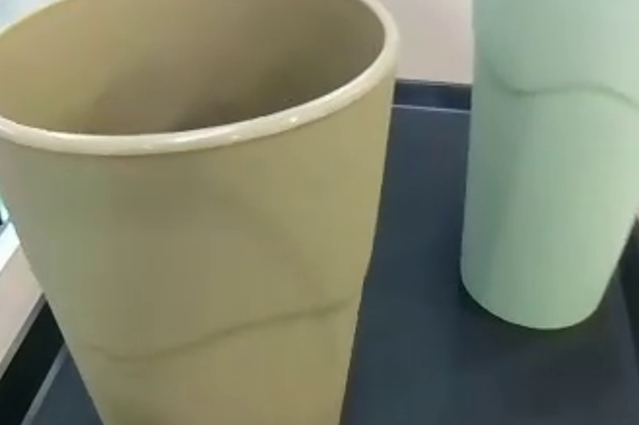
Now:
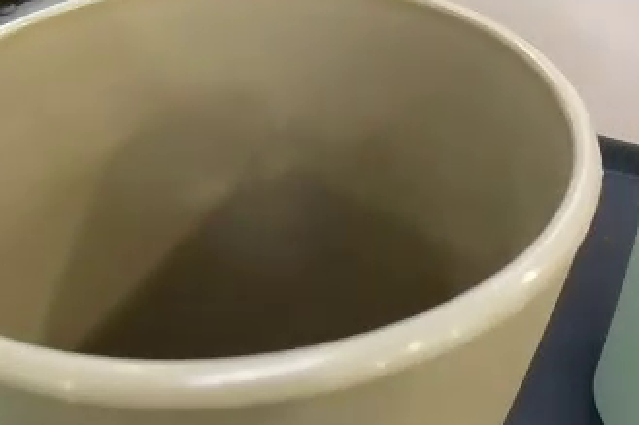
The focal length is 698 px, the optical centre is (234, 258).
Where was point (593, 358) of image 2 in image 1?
[459, 250]
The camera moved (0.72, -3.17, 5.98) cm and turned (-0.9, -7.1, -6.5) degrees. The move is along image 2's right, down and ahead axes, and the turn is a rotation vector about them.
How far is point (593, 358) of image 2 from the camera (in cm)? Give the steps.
Same point in image 1: (459, 250)
Lens distortion: too large to triangulate
Depth: about 23.5 cm
